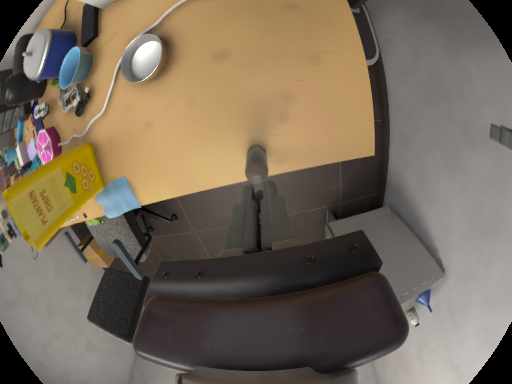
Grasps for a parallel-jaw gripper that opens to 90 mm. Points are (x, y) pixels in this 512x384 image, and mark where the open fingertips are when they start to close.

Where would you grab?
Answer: [[155, 61], [173, 65]]

